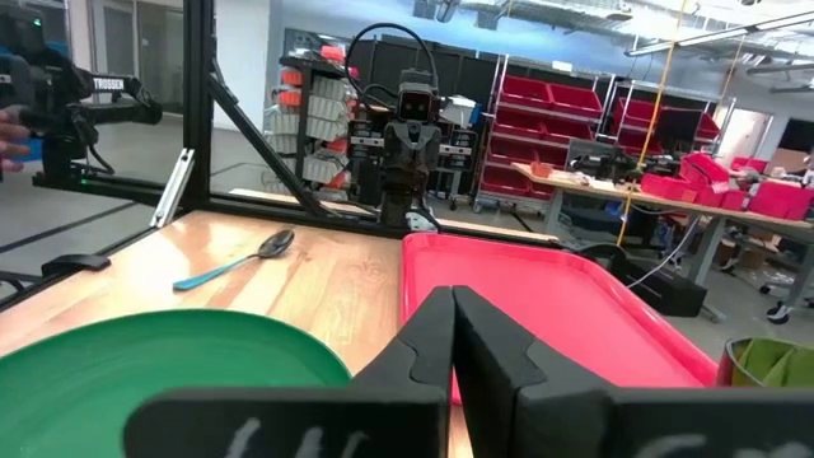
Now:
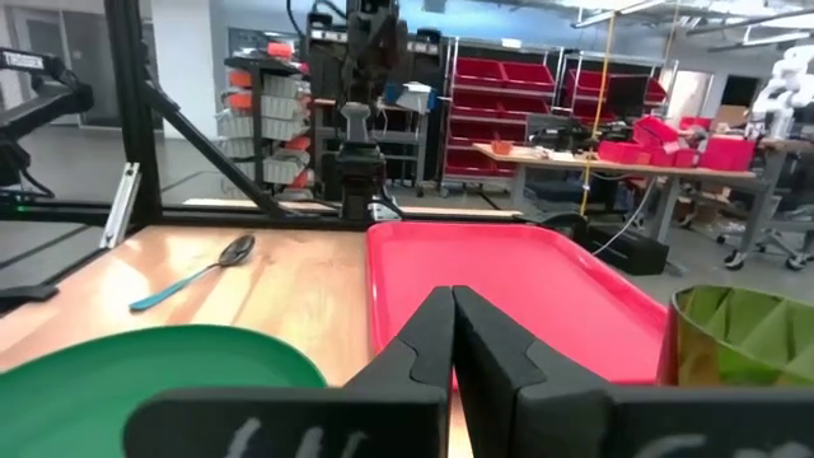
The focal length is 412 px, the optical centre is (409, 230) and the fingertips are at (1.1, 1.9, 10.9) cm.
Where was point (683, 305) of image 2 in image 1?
[739, 356]
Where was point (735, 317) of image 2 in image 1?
[794, 376]
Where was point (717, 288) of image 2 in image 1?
[776, 342]
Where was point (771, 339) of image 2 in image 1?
out of view
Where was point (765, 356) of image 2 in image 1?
out of view
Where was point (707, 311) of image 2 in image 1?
[764, 364]
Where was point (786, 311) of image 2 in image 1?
out of view
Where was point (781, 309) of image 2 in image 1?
out of view
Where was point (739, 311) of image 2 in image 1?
[798, 370]
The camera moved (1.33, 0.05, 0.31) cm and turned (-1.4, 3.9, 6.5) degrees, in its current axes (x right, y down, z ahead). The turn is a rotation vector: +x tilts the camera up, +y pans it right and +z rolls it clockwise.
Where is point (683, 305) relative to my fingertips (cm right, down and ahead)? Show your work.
Match in image 1: (739, 356)
Lens distortion: small
Corrected for the turn = (739, 356) rotated by (1.4, -3.9, -6.5) degrees = (704, 305)
Shift in x = 704 - 683 = 21 px
Pixels from centre = 704 - 409 = 295 px
Depth = (focal length * move right - pixels from centre * move ahead) / shift = (412 * 1.33 - 295 * 0.31) / 21 = (547.96 - 91.45) / 21 = 456.51 / 21 = 21.7 cm
Right of the camera ~ 14.6 cm
Down from the camera ~ 4.0 cm
From the fingertips = (right, down, depth) - fingertips = (14.6, 4.0, 21.7) - (1.1, 1.9, 10.9) = (13.5, 2.1, 10.8) cm
If I closed now, would that point be between the fingertips? no
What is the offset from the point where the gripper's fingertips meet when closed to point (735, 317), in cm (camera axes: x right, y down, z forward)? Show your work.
Match in image 1: (794, 376)
Lens distortion: small
Corrected for the turn = (794, 376) rotated by (1.4, -3.9, -6.5) degrees = (754, 317)
Shift in x = 754 - 735 = 19 px
Pixels from centre = 754 - 409 = 345 px
Depth = (focal length * move right - pixels from centre * move ahead) / shift = (412 * 1.33 - 345 * 0.31) / 19 = (547.96 - 106.95) / 19 = 441.01 / 19 = 23.2 cm
Right of the camera ~ 18.6 cm
Down from the camera ~ 5.0 cm
From the fingertips = (right, down, depth) - fingertips = (18.6, 5.0, 23.2) - (1.1, 1.9, 10.9) = (17.5, 3.1, 12.3) cm
If I closed now, would that point be between the fingertips? no
